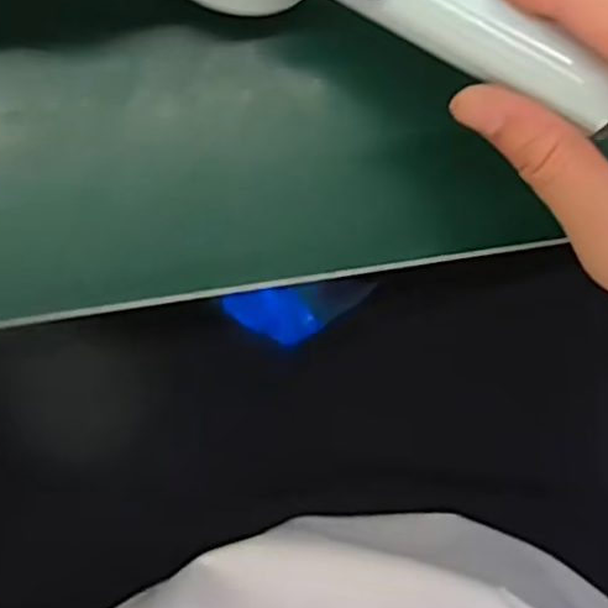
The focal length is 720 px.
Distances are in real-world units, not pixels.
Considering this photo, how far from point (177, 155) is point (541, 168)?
13.0cm

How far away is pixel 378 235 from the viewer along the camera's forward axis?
28.4 cm

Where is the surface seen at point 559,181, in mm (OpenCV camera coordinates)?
(77, -39, 217)

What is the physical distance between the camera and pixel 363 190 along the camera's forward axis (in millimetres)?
279

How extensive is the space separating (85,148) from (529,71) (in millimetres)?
158

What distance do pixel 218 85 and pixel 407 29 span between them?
0.259 feet

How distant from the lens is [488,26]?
0.210m

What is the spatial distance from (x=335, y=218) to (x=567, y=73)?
103 millimetres

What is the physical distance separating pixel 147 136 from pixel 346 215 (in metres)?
0.083

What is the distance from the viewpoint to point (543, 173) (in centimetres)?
21.9

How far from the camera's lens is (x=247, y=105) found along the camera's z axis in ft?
0.865

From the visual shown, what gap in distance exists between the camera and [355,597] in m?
0.348

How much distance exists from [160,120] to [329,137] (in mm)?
65

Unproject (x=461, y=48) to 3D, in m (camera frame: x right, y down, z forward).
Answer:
(0.050, -0.081, 0.218)

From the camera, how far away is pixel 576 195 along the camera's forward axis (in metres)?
0.215

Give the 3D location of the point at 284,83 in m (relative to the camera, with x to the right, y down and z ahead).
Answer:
(-0.007, -0.086, 0.265)

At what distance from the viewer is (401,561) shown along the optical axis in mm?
359

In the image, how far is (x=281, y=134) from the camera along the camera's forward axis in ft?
0.880
